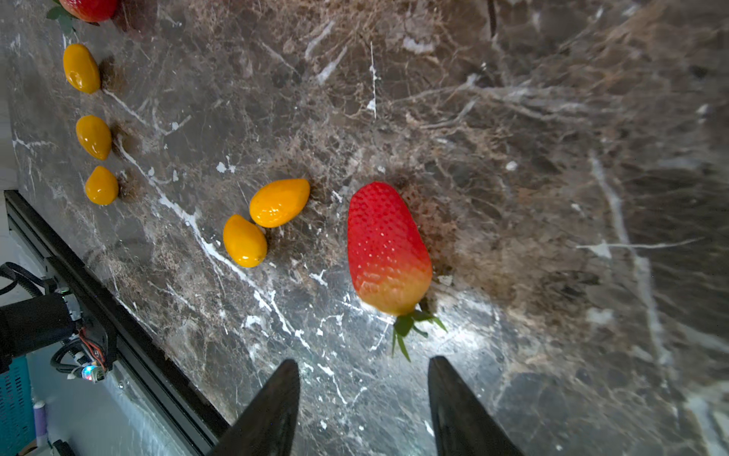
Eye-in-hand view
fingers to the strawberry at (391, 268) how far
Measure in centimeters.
Around 3.9 centimeters to the strawberry at (391, 268).
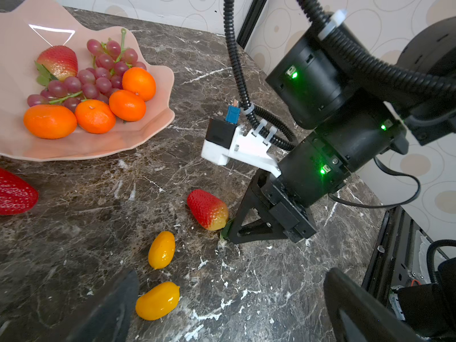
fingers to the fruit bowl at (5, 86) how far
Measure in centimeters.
Around 33.1 centimeters to the fruit bowl at (5, 86).
